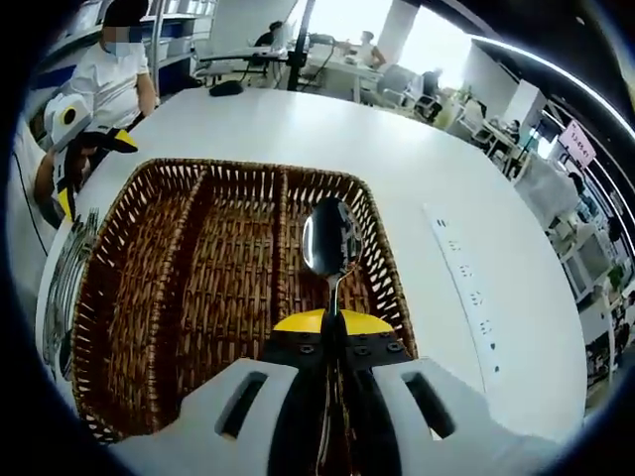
**Question:** In this photo, does pixel x=296, y=368 lie less than 1 inch from the point the shot was taken from? (yes/no)
**Answer:** no

**Question:** Tell me the distance from the viewpoint to pixel x=202, y=259.
**Answer:** about 6.5 inches

**Question:** How far is pixel x=290, y=282 from where the picture was taken?
**Answer:** about 6.9 inches

**Question:** I'd like to know the distance between pixel x=375, y=188 and pixel x=202, y=259.
**Answer:** about 9.6 inches

**Question:** How far off is pixel x=299, y=60 from whoever took this picture?
**Answer:** about 24.7 inches

